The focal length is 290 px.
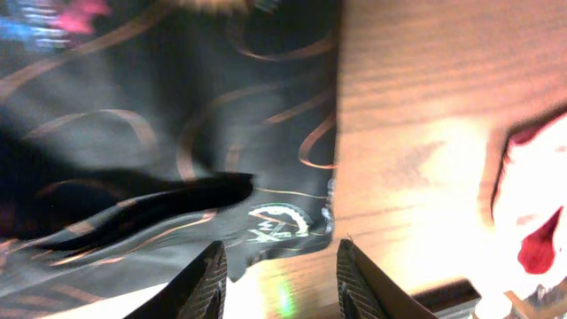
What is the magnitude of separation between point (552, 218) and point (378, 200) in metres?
0.181

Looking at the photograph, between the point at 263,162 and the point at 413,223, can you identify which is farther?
the point at 413,223

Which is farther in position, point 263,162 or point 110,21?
point 263,162

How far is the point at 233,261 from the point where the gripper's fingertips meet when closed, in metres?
0.106

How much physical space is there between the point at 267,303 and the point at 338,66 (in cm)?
19.1

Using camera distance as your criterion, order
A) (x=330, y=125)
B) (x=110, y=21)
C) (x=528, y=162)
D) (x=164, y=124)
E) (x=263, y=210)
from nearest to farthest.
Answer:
(x=110, y=21) < (x=164, y=124) < (x=330, y=125) < (x=263, y=210) < (x=528, y=162)

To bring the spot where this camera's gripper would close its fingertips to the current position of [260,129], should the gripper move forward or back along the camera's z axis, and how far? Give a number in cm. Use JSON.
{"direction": "forward", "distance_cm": 4.6}

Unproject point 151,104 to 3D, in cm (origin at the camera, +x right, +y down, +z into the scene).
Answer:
(-5.4, -2.3, 11.9)

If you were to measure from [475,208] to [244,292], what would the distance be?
0.639ft

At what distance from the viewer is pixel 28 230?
0.136 metres

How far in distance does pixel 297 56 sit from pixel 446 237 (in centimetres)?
21.7

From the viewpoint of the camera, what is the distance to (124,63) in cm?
10.7

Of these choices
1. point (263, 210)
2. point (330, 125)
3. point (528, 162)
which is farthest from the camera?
point (528, 162)

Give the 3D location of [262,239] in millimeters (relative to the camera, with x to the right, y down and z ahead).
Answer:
(-12, 52, 185)

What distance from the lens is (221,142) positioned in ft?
0.459

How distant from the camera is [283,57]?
0.396 ft

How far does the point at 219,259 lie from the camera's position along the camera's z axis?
92 mm

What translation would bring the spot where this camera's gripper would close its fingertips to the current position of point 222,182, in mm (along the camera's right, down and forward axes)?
(-31, -22, 58)

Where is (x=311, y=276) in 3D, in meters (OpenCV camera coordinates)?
(0.024, 0.093, 0.224)

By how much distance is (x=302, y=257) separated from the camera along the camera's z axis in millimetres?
207

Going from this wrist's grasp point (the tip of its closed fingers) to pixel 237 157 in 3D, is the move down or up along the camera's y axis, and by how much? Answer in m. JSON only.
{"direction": "up", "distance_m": 0.035}

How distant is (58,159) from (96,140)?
18 mm

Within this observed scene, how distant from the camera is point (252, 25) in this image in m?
0.110

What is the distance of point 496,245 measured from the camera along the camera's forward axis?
0.281 m

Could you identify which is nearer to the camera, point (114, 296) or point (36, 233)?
point (36, 233)

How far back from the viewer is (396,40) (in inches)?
5.10

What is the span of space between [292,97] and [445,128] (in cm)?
9.9
